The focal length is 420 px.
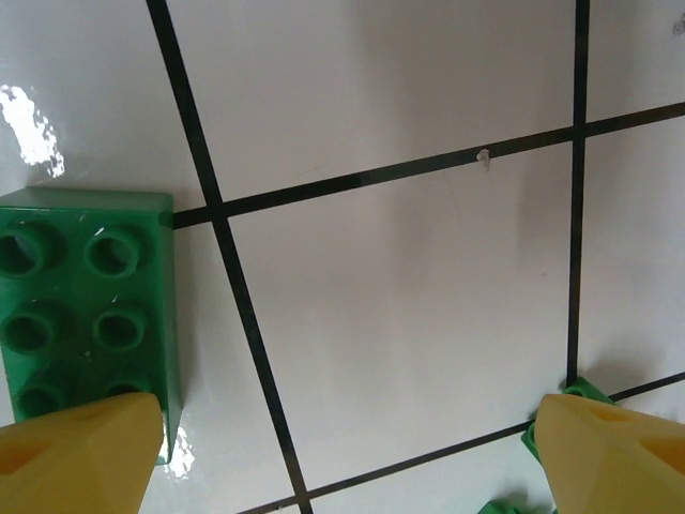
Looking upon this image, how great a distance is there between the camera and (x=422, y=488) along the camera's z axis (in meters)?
0.150

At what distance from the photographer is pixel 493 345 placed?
135 millimetres

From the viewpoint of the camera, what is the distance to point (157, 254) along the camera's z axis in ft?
0.293

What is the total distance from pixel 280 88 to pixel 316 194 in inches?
1.03

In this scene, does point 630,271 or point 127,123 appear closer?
point 127,123

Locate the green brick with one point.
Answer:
(86, 295)

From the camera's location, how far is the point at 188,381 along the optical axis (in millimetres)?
117

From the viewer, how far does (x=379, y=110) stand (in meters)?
0.104

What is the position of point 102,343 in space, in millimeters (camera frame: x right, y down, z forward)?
(-50, 18, 88)

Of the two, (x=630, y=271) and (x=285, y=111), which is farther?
(x=630, y=271)

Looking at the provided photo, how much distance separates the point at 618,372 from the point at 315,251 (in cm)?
12.1

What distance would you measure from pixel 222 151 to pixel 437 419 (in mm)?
107

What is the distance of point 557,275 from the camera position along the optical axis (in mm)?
131

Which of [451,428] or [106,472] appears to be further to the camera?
[451,428]

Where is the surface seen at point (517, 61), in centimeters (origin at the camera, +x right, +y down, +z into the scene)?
(4.5, -5.0, 10.7)

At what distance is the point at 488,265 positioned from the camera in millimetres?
125

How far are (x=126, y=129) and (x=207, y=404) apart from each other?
0.076 meters

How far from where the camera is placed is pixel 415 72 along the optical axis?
10.2cm

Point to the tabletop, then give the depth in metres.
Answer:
(407, 289), 0.122 metres
